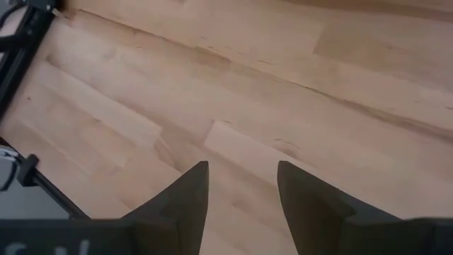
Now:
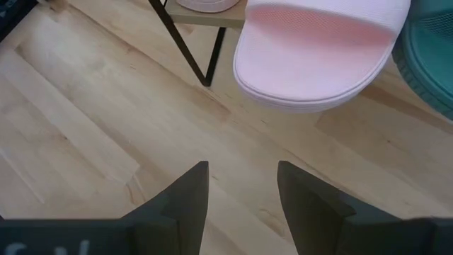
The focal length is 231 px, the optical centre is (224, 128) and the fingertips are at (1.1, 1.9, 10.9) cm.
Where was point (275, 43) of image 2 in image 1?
out of view
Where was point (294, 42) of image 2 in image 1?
out of view
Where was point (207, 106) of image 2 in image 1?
[210, 62]
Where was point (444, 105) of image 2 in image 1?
out of view
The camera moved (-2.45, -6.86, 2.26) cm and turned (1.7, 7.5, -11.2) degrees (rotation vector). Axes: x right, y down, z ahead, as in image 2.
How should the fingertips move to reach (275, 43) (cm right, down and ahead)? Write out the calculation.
Same point in image 1: out of view, so can't triangulate
Depth by eye ≈ 15.4 cm
Right of the camera = (x - centre x) * depth / focal length = (275 - 224) * 15.4 / 231 = 3.4 cm
Down from the camera = (y - centre y) * depth / focal length = (43 - 128) * 15.4 / 231 = -5.7 cm
Offset = (right, down, depth) - fingertips = (3.4, -5.7, 15.4) - (1.1, 1.9, 10.9) = (2.3, -7.6, 4.5) cm
Between the fingers? no
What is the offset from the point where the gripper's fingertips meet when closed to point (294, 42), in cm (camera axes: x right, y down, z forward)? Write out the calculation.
Same point in image 1: out of view, so can't triangulate
Depth by eye ≈ 15.0 cm
Right of the camera = (x - centre x) * depth / focal length = (294 - 224) * 15.0 / 231 = 4.5 cm
Down from the camera = (y - centre y) * depth / focal length = (42 - 128) * 15.0 / 231 = -5.6 cm
Offset = (right, down, depth) - fingertips = (4.5, -5.6, 15.0) - (1.1, 1.9, 10.9) = (3.4, -7.5, 4.1) cm
Between the fingers? no
